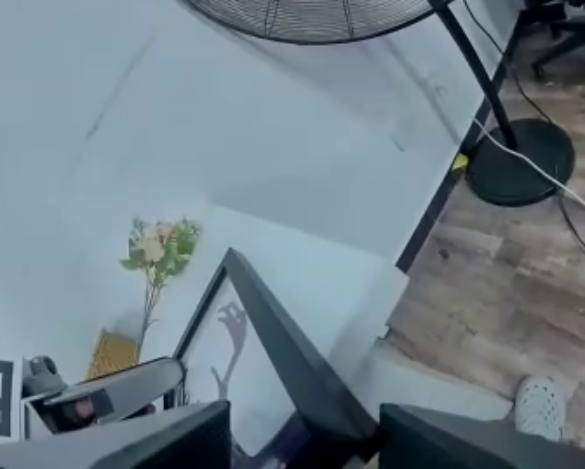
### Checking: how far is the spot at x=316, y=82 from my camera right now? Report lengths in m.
0.658

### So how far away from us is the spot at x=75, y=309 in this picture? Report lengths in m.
0.531

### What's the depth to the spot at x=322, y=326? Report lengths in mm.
116

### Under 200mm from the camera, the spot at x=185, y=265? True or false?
false

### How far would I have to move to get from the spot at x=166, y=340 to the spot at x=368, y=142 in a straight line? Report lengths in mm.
726

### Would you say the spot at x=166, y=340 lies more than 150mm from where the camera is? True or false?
true

